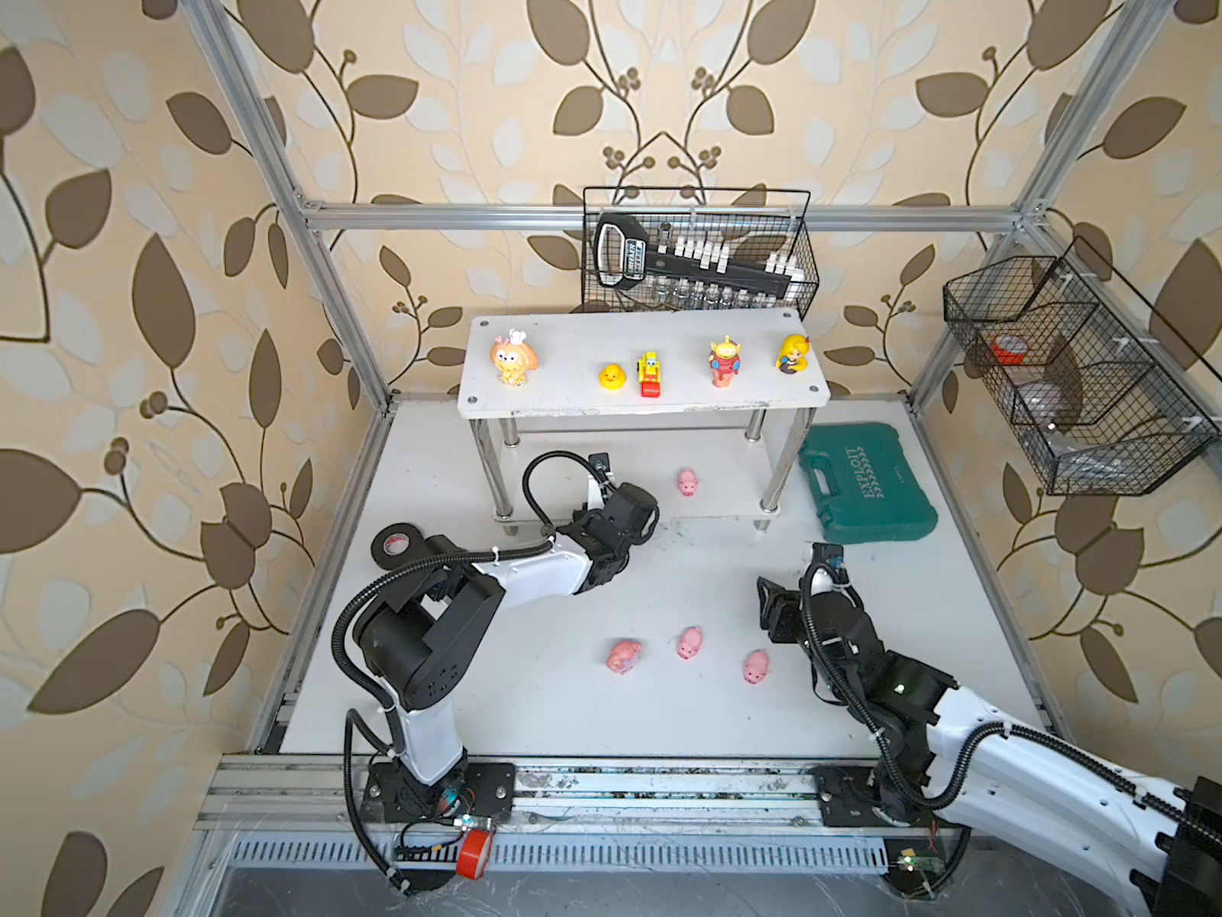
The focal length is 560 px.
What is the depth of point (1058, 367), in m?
0.82
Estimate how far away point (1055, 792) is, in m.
0.48
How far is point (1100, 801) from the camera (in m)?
0.46
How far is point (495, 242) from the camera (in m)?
0.98
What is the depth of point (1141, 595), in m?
0.74
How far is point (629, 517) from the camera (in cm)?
73.0
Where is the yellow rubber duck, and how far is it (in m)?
(612, 376), 0.739 m
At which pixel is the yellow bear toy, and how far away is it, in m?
(793, 358), 0.760 m
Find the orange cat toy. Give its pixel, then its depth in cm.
(512, 359), 72.5 cm
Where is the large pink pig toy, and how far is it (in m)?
(625, 654), 0.828 m
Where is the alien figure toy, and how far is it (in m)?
(725, 360), 0.719 m
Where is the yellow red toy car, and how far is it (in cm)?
(649, 365), 75.0 cm
